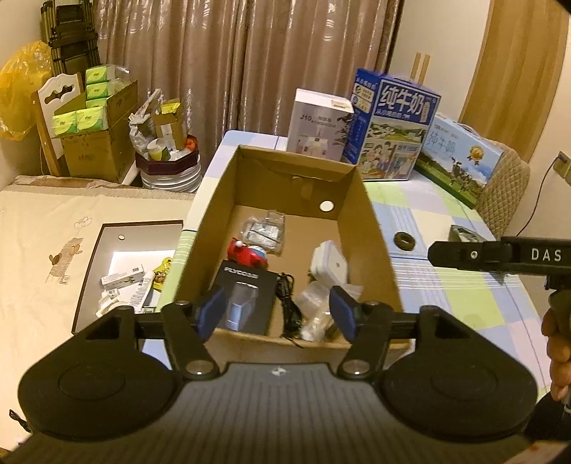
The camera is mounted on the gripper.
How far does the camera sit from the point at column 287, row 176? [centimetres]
approximately 46.9 centimetres
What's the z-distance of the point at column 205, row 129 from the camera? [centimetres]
approximately 164.9 centimetres
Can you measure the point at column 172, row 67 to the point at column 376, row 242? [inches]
approximately 64.1 inches
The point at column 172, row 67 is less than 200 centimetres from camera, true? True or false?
true
